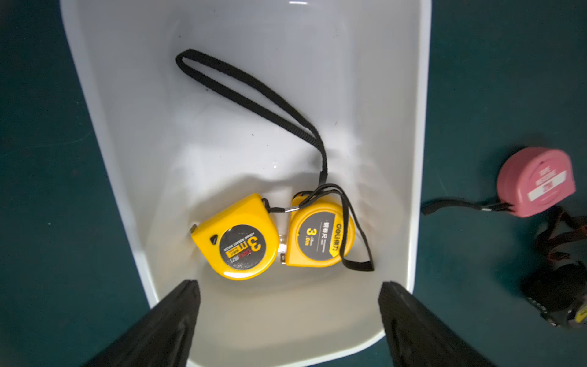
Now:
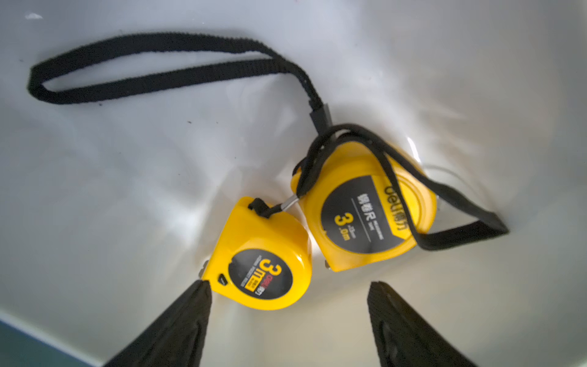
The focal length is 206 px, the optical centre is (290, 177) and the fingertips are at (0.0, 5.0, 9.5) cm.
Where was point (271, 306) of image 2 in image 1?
[232, 275]
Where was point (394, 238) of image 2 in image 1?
[328, 254]
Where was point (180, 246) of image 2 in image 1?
[185, 203]
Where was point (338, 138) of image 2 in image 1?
[331, 190]
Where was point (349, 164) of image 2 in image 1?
[329, 204]
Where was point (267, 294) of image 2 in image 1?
[237, 263]
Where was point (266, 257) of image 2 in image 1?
[256, 236]
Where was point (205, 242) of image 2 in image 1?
[200, 209]
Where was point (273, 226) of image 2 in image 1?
[270, 218]
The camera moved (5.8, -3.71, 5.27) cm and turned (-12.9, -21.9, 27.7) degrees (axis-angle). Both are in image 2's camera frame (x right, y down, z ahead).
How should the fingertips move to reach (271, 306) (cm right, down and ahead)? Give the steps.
Match in image 1: (232, 275)
Lens distortion: small
Corrected for the turn = (232, 275) rotated by (12.9, 21.9, -27.7) degrees = (349, 220)
Disparity in y = 220 − 306 = -86 px
Pixels from centre = 220 − 177 = 43 px
Depth = (focal length × move down − pixels from centre × move ahead) ÷ disparity = (206 × (-3.71) − 43 × 5.27) ÷ (-86) = (-764.26 − 226.61) ÷ (-86) = -990.87 ÷ (-86) = 11.5 cm
Right of the camera ≈ -1.1 cm
Down from the camera ≈ 6.8 cm
From the fingertips = (right, down, depth) − fingertips = (-1.1, 6.8, 11.5) − (0.0, 5.0, 9.5) = (-1.1, 1.8, 2.0) cm
If I closed now, would that point be between the fingertips? no
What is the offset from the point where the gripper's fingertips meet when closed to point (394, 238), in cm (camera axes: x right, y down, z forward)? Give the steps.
Match in image 1: (328, 254)
Lens distortion: small
Corrected for the turn = (328, 254) rotated by (12.9, 21.9, -27.7) degrees = (440, 165)
Disparity in y = 165 − 238 = -73 px
Pixels from centre = 165 − 177 = -12 px
Depth = (focal length × move down − pixels from centre × move ahead) ÷ disparity = (206 × (-3.71) − (-12) × 5.27) ÷ (-73) = (-764.26 − (-63.24)) ÷ (-73) = -701.02 ÷ (-73) = 9.6 cm
Right of the camera ≈ 4.9 cm
Down from the camera ≈ 2.7 cm
From the fingertips = (right, down, depth) − fingertips = (4.9, 2.7, 9.6) − (0.0, 5.0, 9.5) = (4.9, -2.3, 0.1) cm
If I closed now, would that point be between the fingertips? no
